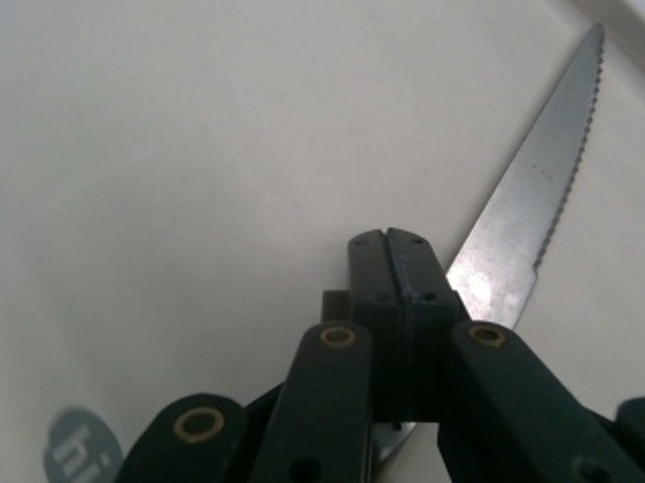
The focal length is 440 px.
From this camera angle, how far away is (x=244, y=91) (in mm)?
123

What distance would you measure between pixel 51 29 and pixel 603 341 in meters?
0.175

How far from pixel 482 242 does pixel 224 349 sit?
70 mm

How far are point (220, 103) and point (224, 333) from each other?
6.3cm

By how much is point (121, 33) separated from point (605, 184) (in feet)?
0.465

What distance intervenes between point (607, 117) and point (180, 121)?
4.58 inches

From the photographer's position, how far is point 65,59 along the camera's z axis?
5.12 inches

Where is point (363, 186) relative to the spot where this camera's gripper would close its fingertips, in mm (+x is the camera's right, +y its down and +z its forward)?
(-3, -23, 3)

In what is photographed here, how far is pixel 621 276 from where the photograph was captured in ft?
0.343

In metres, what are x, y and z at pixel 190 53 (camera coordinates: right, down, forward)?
(-0.038, -0.054, 0.127)

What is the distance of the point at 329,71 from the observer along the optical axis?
12.3cm

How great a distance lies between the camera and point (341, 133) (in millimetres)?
118

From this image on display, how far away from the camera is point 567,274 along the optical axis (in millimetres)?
106

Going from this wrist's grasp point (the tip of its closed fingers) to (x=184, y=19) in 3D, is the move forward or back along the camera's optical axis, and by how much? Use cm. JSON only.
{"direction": "forward", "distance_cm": 1.8}

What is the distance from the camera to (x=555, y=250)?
0.352ft

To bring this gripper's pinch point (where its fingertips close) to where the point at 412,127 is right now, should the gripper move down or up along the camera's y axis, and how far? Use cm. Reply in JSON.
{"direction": "up", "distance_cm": 3.9}

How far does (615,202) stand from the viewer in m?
0.109

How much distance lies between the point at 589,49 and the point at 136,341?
144 mm

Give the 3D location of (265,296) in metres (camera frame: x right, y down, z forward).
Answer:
(-0.014, 0.014, 0.111)

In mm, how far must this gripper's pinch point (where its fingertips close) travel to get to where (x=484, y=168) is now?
40

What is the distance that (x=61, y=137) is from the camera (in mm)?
125

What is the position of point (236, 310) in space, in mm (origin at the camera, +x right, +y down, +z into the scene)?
(-21, 17, 110)
